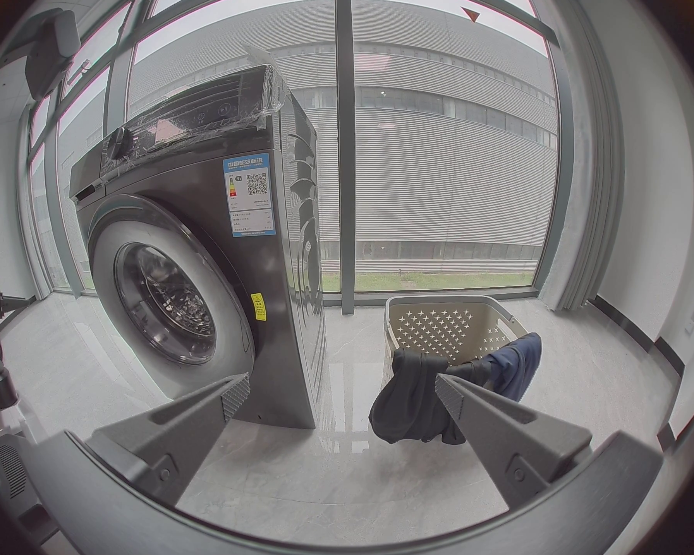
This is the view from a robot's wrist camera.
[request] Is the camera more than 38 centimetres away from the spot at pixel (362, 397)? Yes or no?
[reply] yes
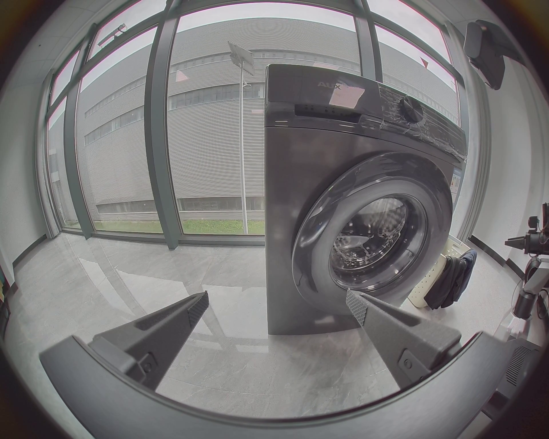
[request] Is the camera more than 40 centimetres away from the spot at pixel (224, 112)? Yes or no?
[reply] yes
